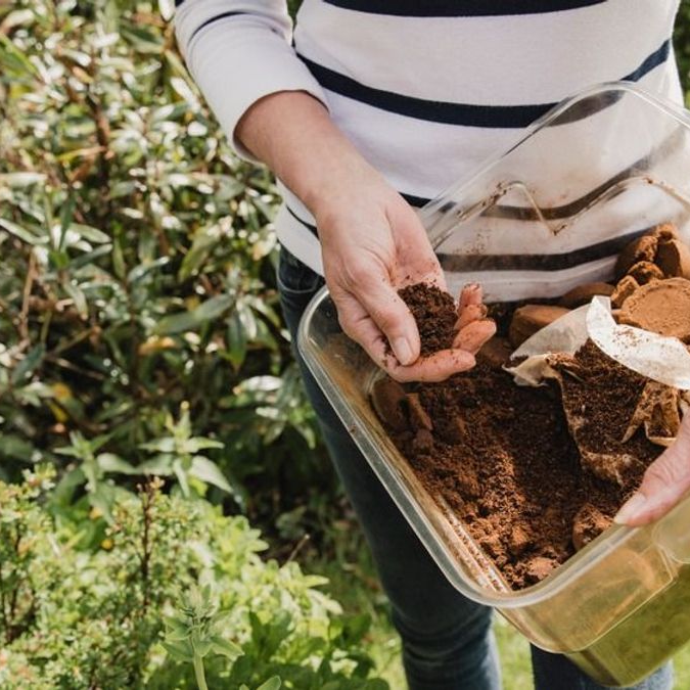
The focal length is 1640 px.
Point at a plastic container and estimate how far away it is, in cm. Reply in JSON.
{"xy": [584, 231], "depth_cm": 90.3}
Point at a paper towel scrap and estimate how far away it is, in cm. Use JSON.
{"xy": [609, 342], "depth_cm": 79.7}
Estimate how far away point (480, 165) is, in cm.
90.0
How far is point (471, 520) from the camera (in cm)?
79.3
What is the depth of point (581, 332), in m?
0.827
